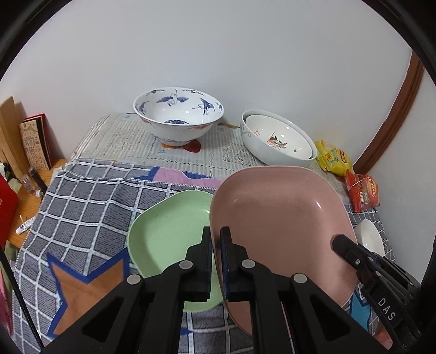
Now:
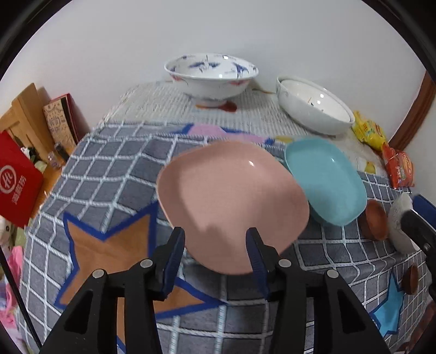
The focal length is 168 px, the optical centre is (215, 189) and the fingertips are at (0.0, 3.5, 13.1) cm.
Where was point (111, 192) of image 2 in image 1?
[87, 238]
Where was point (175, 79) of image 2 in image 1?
[142, 120]
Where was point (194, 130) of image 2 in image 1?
[159, 175]
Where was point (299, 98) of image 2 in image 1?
[261, 138]
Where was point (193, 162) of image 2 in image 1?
[158, 213]
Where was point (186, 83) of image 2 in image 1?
[153, 126]
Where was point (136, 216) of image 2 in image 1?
[112, 261]
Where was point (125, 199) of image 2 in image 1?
[101, 246]
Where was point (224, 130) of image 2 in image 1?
[186, 175]
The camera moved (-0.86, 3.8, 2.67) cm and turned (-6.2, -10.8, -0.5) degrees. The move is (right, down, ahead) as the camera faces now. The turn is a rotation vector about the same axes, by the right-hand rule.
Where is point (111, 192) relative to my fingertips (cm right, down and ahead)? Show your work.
Match in image 1: (87, 238)
Lens distortion: too large to triangulate
Estimated depth ≈ 16.8 cm
Right of the camera ≈ -12.0 cm
Down from the camera ≈ 0.4 cm
From the fingertips = (right, down, depth) − fingertips = (-12.0, 0.4, 16.8) − (0.0, 3.5, 13.1) = (-12.0, -3.1, 3.7) cm
Would closing now pinch that exact spot? no
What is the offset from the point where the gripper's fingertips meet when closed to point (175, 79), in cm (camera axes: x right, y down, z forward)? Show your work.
Match in image 1: (142, 120)
Lens distortion: too large to triangulate
Estimated depth ≈ 23.8 cm
Right of the camera ≈ -6.9 cm
Down from the camera ≈ -18.8 cm
From the fingertips = (right, down, depth) − fingertips = (-6.9, -18.8, 23.8) − (0.0, 3.5, 13.1) = (-6.9, -22.3, 10.7) cm
Would closing now pinch that exact spot? no
